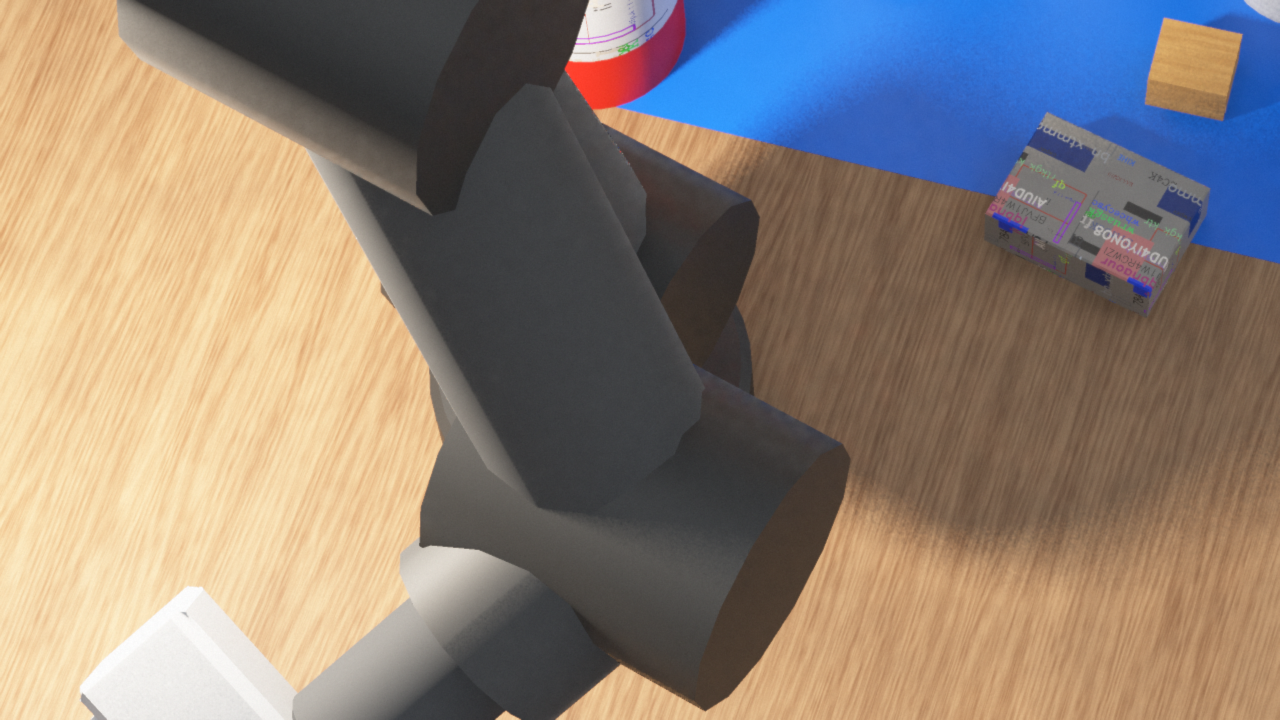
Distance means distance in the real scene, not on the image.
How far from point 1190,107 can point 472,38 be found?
1.845ft

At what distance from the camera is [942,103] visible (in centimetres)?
160.2

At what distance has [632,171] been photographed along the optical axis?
138.6 centimetres

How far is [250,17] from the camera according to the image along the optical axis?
3.632 feet

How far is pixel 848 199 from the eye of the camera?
158.6cm

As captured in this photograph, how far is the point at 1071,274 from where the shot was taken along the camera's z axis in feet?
5.108

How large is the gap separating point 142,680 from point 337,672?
0.063 meters

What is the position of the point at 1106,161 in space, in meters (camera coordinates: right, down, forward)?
(0.186, -0.079, 1.558)

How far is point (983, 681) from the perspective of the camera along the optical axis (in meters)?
1.494

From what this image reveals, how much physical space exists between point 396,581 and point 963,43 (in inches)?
12.85

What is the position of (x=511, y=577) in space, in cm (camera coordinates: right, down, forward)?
(-4.1, 6.9, 123.5)

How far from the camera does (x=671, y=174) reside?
1.408 m

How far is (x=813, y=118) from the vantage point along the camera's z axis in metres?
1.603

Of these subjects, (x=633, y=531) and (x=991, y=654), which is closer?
(x=633, y=531)

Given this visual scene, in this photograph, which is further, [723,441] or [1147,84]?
[1147,84]

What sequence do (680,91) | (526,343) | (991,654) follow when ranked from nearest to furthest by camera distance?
(526,343)
(991,654)
(680,91)

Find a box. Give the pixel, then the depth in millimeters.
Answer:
[1096, 214], 1549 millimeters

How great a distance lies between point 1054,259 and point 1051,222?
0.016m
